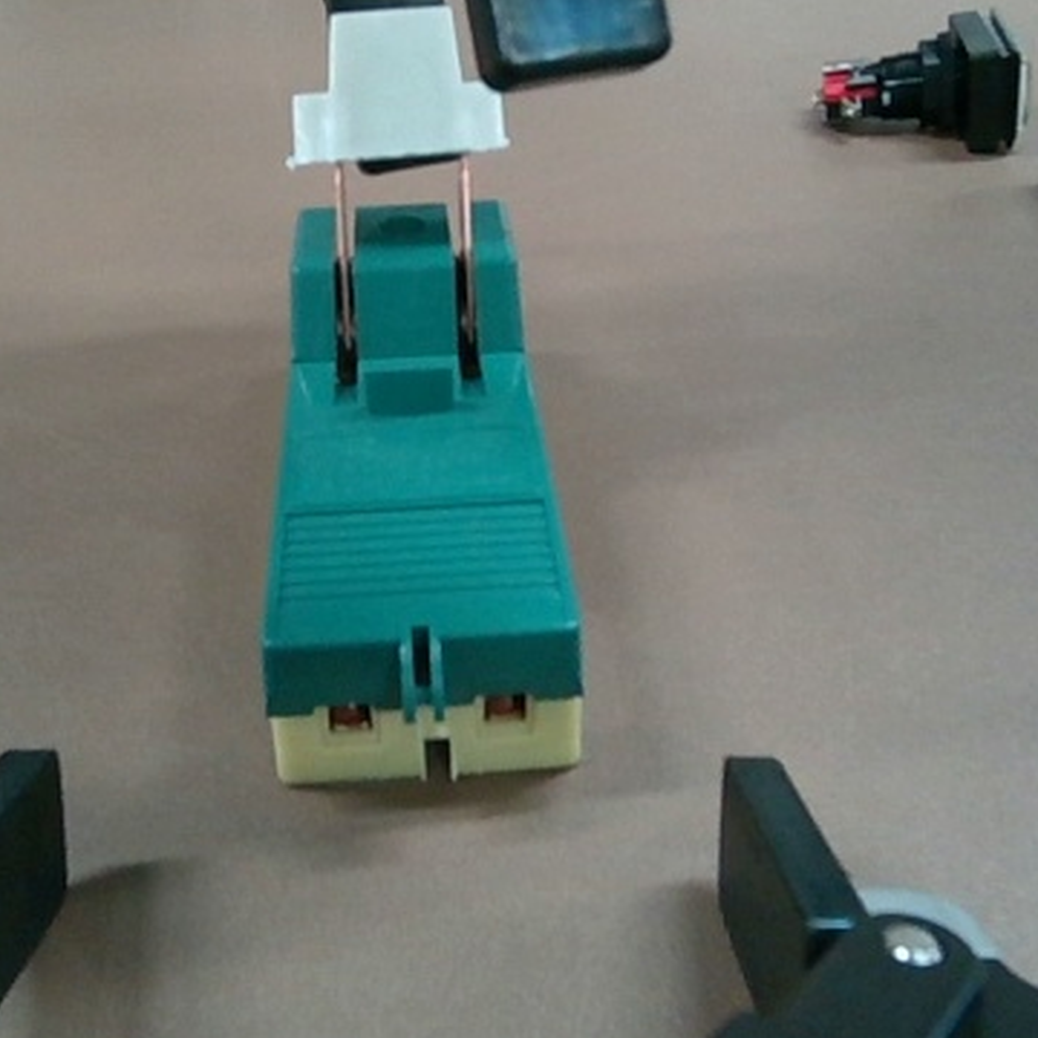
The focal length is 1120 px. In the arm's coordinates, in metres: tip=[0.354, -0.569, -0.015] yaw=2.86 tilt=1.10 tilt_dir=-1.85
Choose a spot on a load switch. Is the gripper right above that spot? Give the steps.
Load switch: at (416, 529)
Spot straight below the gripper: (391, 818)
Error right in the picture ≈ 0.005 m
Error up in the picture ≈ 0.023 m
Picture right, in the arm's axes = (cos(yaw), sin(yaw)) = (cos(2.86), sin(2.86)) = (-0.961, 0.278)
Picture up, in the arm's axes = (-sin(yaw), cos(yaw)) = (-0.278, -0.961)
Move = error right × picture right + error up × picture up = 0.005 × (-0.961, 0.278) + 0.023 × (-0.278, -0.961) = (-0.011, -0.021) m
Goal = tip + move = (0.354, -0.569) + (-0.011, -0.021) = (0.343, -0.590) m
Length of the move = √((-0.011)² + (-0.021)²) = 0.024 m
Lined up (within 0.02 m)? 0.024 ≥ 0.02, so no
